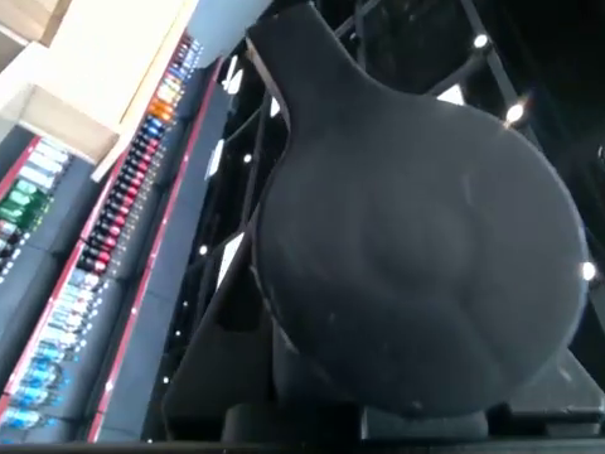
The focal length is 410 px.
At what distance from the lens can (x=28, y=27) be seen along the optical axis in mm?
657

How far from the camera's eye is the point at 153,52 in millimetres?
865

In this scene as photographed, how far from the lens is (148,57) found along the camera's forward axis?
85.9 cm

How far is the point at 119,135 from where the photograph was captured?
76.6 centimetres
